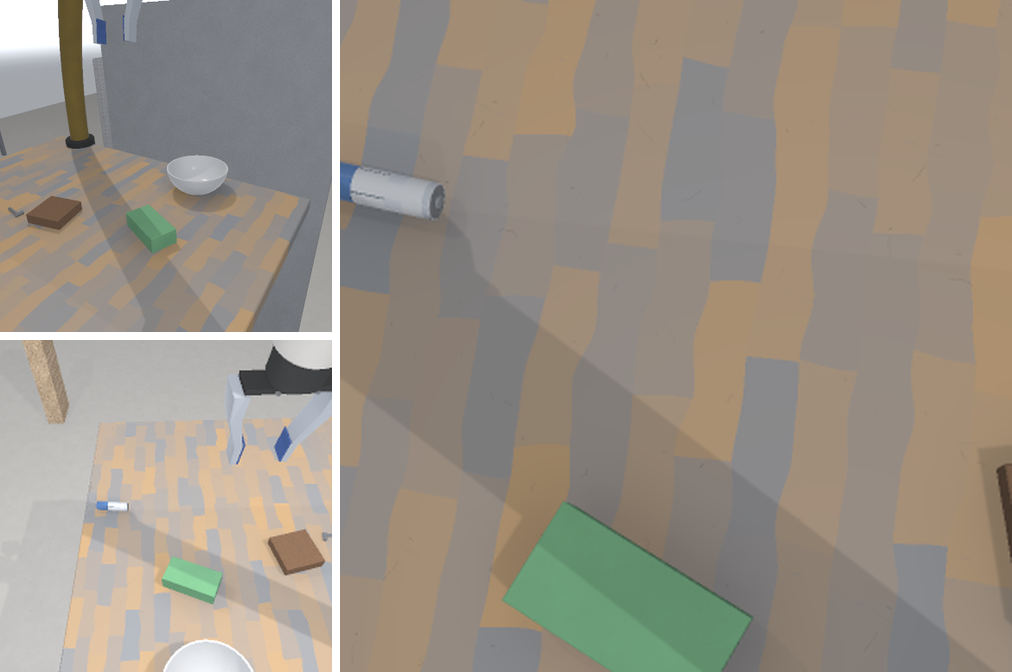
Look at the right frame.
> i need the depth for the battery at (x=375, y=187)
It's roughly 50.8 centimetres from the lens.
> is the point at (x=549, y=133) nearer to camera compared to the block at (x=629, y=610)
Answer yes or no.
no
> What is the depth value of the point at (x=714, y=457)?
The depth is 48.0 centimetres.
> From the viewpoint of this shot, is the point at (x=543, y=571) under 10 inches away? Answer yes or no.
no
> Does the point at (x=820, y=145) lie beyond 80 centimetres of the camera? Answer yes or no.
no
